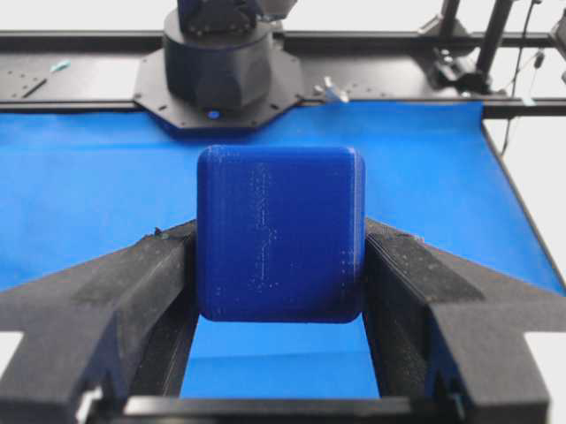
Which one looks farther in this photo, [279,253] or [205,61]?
[205,61]

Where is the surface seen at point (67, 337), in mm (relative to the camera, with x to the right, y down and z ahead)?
(-33, 21, 90)

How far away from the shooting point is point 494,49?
29.98 inches

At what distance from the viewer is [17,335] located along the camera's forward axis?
0.296ft

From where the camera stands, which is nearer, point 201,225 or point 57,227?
point 201,225

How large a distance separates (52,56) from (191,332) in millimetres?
722

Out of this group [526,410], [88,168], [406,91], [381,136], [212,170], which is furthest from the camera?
[406,91]

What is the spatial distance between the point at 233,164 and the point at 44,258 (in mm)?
449

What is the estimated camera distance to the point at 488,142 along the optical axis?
0.667 meters

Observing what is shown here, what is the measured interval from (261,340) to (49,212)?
0.255 m

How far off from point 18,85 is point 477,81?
1.977 feet

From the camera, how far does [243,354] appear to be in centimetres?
46.0

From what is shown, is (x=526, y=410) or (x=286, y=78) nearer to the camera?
(x=526, y=410)

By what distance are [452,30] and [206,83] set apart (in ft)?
1.331

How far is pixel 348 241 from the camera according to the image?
0.423 ft

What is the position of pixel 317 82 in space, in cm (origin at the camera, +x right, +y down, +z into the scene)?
(5.6, -16.6, 74.6)

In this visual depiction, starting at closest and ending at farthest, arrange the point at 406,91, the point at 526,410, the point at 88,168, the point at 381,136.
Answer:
the point at 526,410, the point at 88,168, the point at 381,136, the point at 406,91

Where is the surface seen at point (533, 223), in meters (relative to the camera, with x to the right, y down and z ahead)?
(0.265, 0.016, 0.574)

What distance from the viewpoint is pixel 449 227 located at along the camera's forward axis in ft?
1.867

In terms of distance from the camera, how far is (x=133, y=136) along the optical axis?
0.642 metres

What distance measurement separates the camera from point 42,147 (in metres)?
0.624

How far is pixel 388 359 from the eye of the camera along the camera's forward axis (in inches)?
5.01

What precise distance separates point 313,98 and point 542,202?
0.936ft
